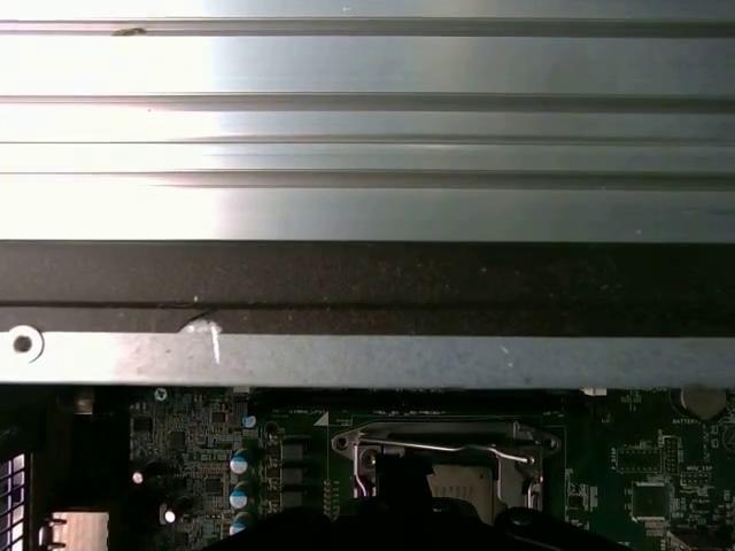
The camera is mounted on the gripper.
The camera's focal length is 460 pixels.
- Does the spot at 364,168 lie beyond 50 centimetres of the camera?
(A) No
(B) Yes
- (A)
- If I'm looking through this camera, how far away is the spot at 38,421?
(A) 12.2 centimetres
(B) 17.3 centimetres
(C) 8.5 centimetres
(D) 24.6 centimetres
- (B)
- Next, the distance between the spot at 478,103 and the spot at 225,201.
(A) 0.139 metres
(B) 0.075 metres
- (A)
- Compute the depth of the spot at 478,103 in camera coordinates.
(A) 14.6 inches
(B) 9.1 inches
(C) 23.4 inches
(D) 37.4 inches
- (B)
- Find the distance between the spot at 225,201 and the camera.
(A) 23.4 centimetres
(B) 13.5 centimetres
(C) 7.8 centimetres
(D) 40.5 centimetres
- (A)
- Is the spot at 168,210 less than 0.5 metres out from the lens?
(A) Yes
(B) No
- (A)
